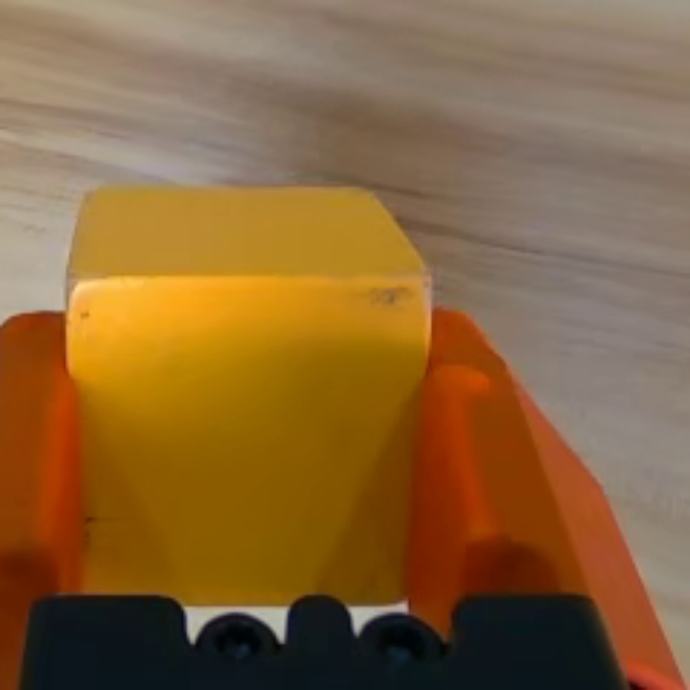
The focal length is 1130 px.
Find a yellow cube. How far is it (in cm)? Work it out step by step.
Pixel: (251, 323)
Opposite edges: (79, 396), (415, 396)
Apparent span = 415 - 79 = 336 px
Real span ≈ 3.9 cm
Distance from the camera = focal length · real span / apparent span = 1130 · 3.9 / 336 = 13.1 cm
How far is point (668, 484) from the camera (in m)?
0.262
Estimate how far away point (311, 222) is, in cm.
14.5
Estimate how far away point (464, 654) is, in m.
0.079
